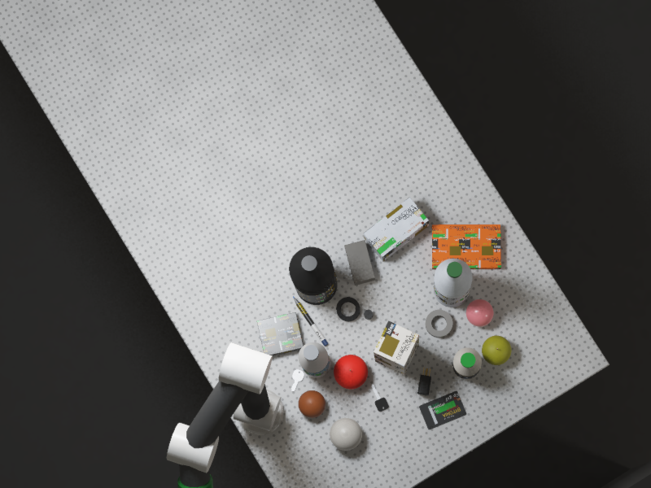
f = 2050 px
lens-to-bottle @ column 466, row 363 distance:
4.12 m.
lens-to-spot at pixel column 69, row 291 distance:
5.11 m.
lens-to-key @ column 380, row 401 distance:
4.24 m.
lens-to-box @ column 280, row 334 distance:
4.24 m.
